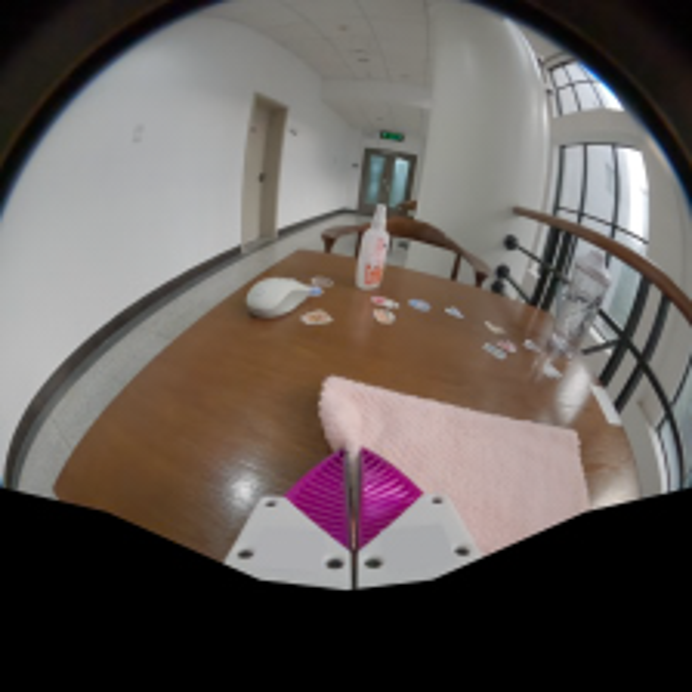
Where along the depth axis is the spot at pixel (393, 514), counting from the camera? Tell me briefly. Somewhere near 90 mm.
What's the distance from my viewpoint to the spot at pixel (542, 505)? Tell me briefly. Close to 146 mm.
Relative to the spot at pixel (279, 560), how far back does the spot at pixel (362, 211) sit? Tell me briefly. By about 6427 mm.
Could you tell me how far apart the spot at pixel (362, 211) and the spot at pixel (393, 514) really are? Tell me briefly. About 7337 mm apart.
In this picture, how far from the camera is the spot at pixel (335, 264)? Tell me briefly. Depth: 575 mm.
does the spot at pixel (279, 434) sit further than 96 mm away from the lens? yes
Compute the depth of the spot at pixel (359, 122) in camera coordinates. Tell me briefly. Maybe 4665 mm.
